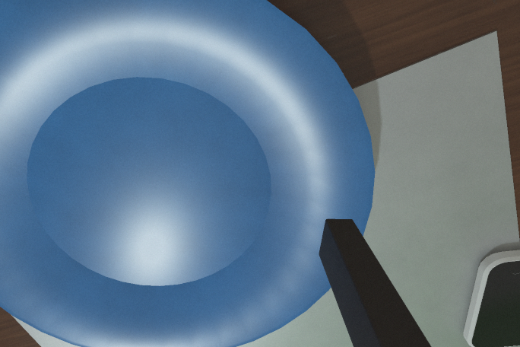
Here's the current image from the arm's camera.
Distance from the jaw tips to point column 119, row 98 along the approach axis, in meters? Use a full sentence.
The forward offset of point column 119, row 98 from the gripper's fingertips along the approach axis is 0.123 meters.
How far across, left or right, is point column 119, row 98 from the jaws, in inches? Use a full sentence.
Compared with the fingertips, point column 119, row 98 sits off to the side by 1.0 inches left.
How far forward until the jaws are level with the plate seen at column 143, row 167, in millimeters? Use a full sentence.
To be level with the plate seen at column 143, row 167, the gripper must still advance 122 millimeters.
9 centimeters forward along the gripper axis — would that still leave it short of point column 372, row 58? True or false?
True
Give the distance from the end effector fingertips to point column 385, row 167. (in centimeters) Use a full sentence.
From the end effector fingertips to point column 385, row 167 it is 17.2 centimeters.
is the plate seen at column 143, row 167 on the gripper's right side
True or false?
False
